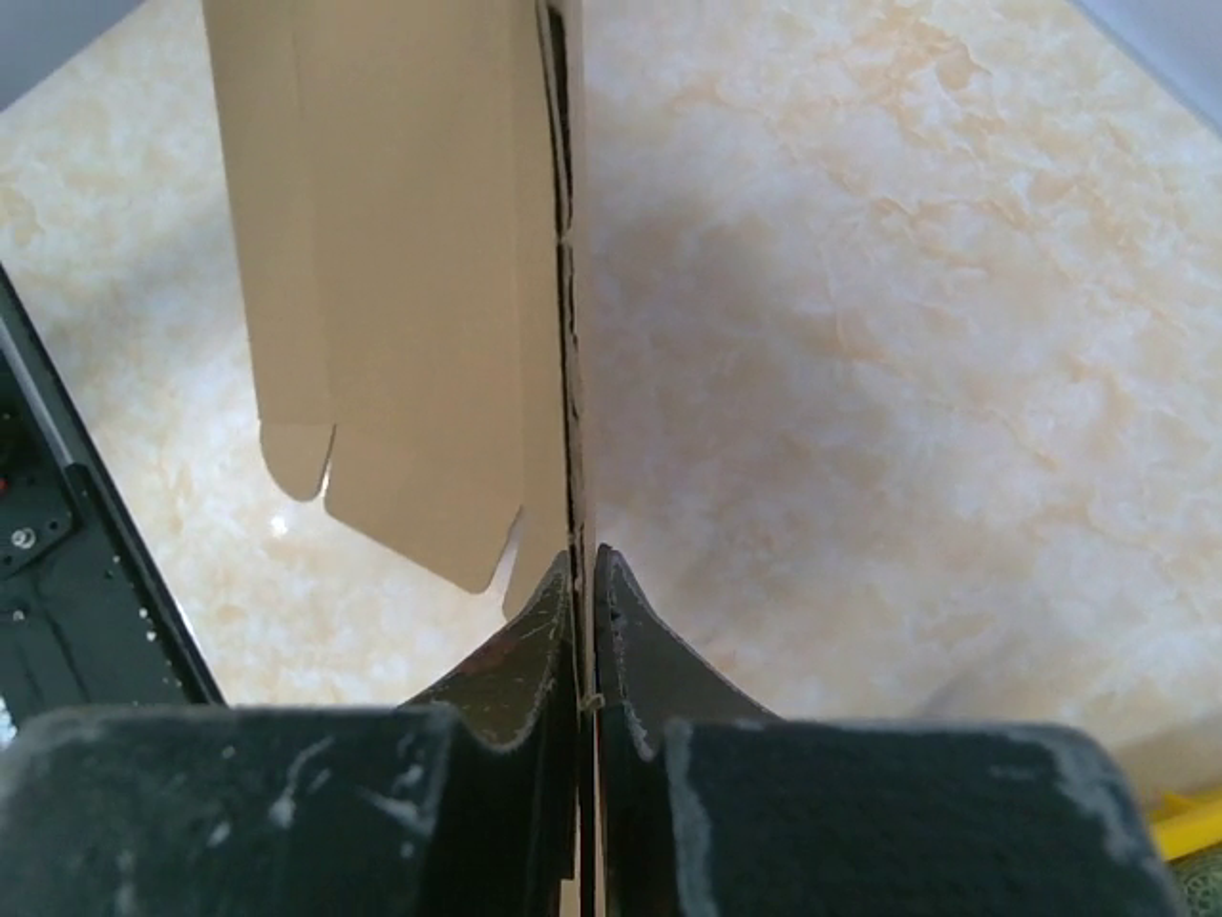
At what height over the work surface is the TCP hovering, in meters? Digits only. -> 0.305
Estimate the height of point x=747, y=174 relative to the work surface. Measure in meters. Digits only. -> 0.000
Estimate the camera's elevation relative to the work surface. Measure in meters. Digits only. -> 0.453
